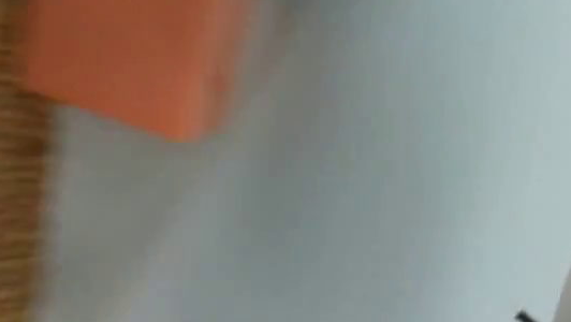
Operator: Checking: how far is the spot at (377, 240) from my camera right now?
A. 22.8 cm
B. 36.7 cm
Robot: A
Operator: Checking: how far is the spot at (538, 164) from my camera right now?
A. 21.7 cm
B. 47.4 cm
Robot: A
Operator: Checking: how far is the spot at (14, 50) from my camera right now?
A. 2.6 cm
B. 10.4 cm
C. 20.8 cm
D. 5.2 cm
Robot: C
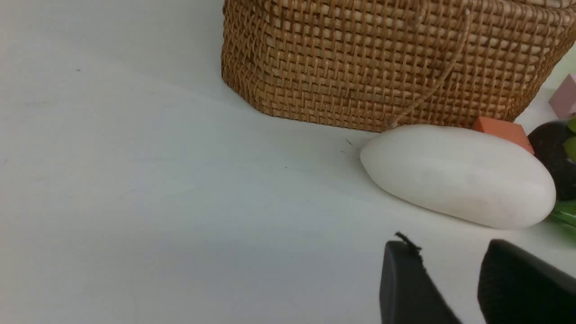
Operator: Checking: how far is the spot at (292, 65) from my camera right now?
A. 29.2 cm
B. 55.8 cm
Robot: A
Operator: Checking: how far is the spot at (116, 215) from my camera right now?
A. 5.6 cm
B. 22.9 cm
C. 14.3 cm
D. 9.0 cm
Robot: B
Operator: Checking: how far is the spot at (75, 223) from my camera right now?
A. 21.9 cm
B. 14.6 cm
Robot: A
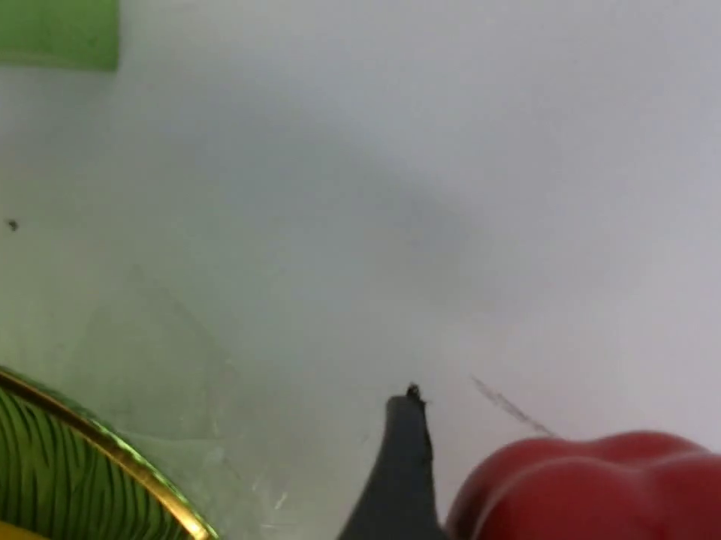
Operator: Checking: how far is the spot at (489, 148) from my camera right now?
A. 10.1 cm
B. 15.3 cm
C. 4.3 cm
D. 6.6 cm
Robot: B
Operator: Checking: how far is the spot at (422, 178) from my camera right now?
A. 10.0 cm
B. 15.6 cm
Robot: B
Operator: Checking: how far is the spot at (593, 231) from my camera right now?
A. 58.2 cm
B. 8.0 cm
C. 30.0 cm
D. 15.5 cm
Robot: D
